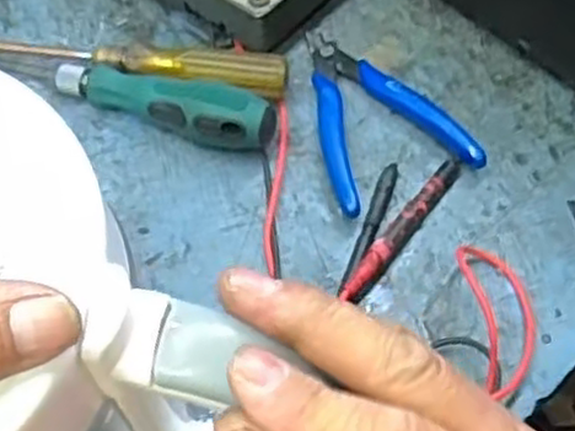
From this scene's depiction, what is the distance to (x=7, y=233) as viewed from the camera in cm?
22.3

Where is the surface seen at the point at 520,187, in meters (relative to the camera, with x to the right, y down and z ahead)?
(0.123, -0.014, 0.443)

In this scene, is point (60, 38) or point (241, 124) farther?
point (60, 38)

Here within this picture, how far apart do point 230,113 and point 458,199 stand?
0.411 ft

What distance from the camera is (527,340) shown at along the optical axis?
390 mm

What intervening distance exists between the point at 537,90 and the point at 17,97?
0.319 meters

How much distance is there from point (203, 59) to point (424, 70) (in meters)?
0.125

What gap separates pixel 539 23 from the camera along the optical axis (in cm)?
45.5

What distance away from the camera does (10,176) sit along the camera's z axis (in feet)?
0.766

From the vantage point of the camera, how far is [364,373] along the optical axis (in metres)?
0.218

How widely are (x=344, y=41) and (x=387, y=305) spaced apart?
0.547 ft

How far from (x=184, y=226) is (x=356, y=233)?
87mm

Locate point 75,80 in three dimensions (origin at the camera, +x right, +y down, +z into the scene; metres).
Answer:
(-0.111, -0.070, 0.459)

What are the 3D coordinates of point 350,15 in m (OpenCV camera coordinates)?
(0.038, -0.116, 0.504)

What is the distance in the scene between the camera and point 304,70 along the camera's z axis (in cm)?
48.2

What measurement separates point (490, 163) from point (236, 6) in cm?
15.8

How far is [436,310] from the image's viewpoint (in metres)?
0.406

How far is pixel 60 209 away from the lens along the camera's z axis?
22.7cm

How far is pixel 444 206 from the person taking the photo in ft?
1.430
